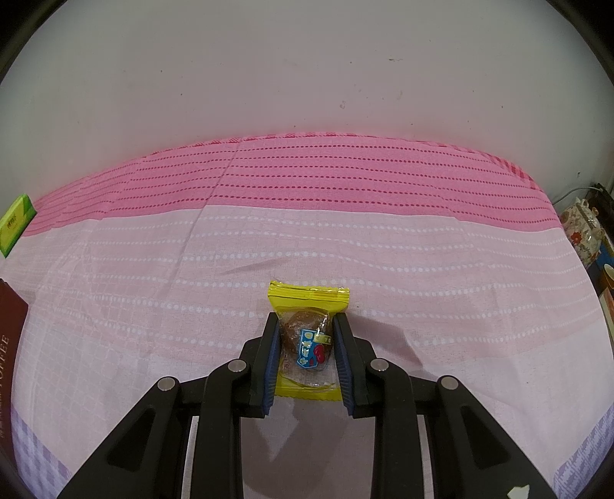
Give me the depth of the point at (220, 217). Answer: 17.7 centimeters
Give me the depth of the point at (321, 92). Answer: 23.0 centimeters
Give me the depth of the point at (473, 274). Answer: 14.0 centimeters
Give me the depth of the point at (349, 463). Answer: 7.6 centimeters
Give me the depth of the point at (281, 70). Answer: 20.8 centimeters
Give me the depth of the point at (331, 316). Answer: 11.3 centimeters
